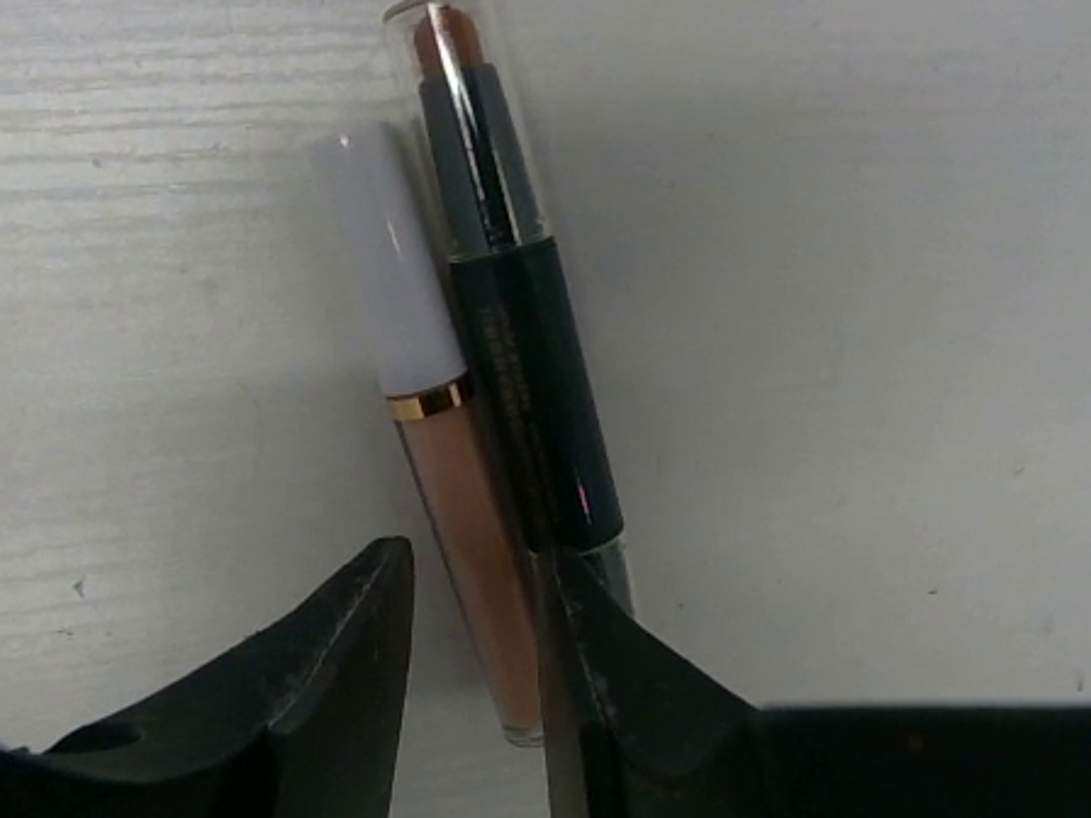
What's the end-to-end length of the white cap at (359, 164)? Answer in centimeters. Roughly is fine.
4 centimeters or so.
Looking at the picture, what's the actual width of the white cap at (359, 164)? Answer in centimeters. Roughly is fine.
Best guess: 1 centimeter.
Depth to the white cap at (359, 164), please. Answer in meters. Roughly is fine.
Somewhere near 0.14 meters.
